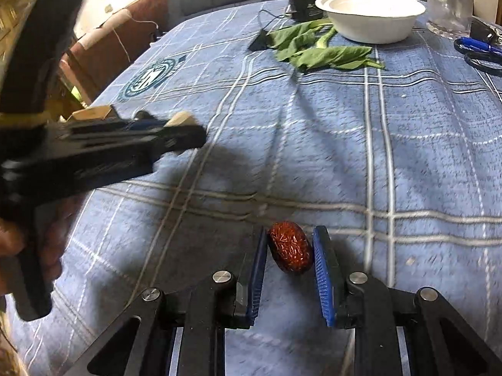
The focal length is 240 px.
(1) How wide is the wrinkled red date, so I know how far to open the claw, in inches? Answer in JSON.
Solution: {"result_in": 0.8}
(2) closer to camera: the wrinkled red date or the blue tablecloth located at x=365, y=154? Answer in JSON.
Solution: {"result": "wrinkled red date"}
